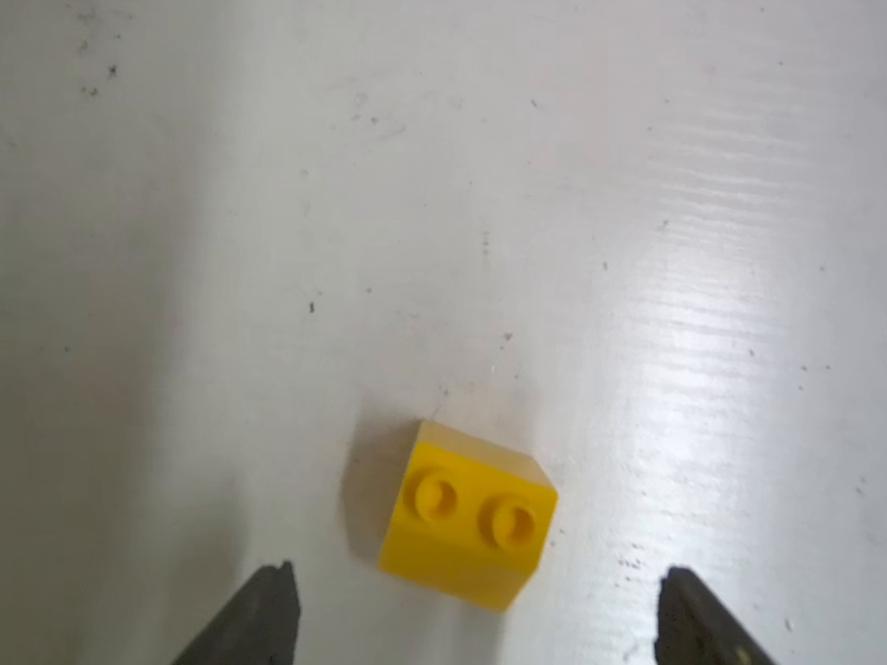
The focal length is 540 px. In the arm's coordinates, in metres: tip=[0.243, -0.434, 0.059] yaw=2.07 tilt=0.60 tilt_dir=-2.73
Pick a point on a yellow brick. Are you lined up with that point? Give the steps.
Yellow brick: at (468, 521)
Where the gripper would land if lowered straight down: (474, 571)
Offset right in the image ≈ -0.001 m
Offset up in the image ≈ 0.010 m
Image right, in the arm's axes = (cos(yaw), sin(yaw)) = (cos(2.07), sin(2.07)) = (-0.479, 0.878)
Image up, in the arm's axes = (-sin(yaw), cos(yaw)) = (-0.878, -0.479)
Move = offset right × image right + offset up × image up = -0.001 × (-0.479, 0.878) + 0.010 × (-0.878, -0.479) = (-0.008, -0.006) m
Target = tip + move = (0.243, -0.434) + (-0.008, -0.006) = (0.235, -0.440) m
Distance to move = √((-0.008)² + (-0.006)²) = 0.010 m
Lined up (within 0.02 m)? 0.010 < 0.02, so yes
